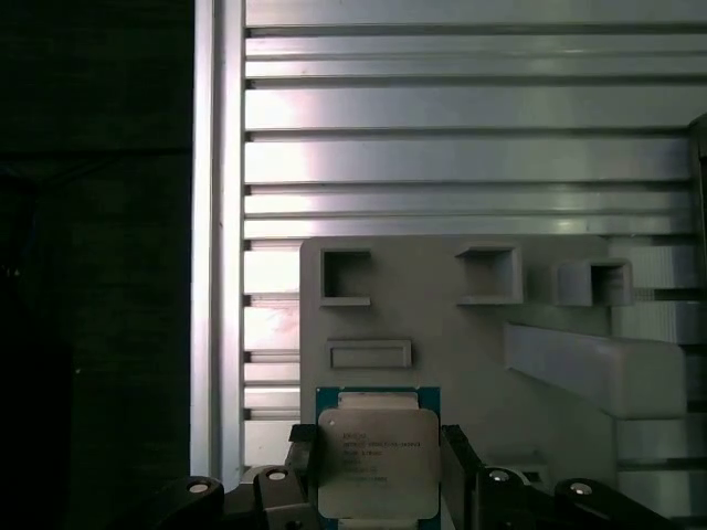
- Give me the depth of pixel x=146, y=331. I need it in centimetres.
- Approx. 113.9 cm
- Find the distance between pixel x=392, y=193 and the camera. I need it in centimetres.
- Approx. 31.8 cm
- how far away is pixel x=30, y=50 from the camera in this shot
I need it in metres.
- Approx. 1.202 m
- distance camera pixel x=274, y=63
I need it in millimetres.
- Approx. 324 mm
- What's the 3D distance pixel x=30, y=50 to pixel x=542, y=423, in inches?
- Approx. 60.6 in
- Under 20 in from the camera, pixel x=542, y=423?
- Yes
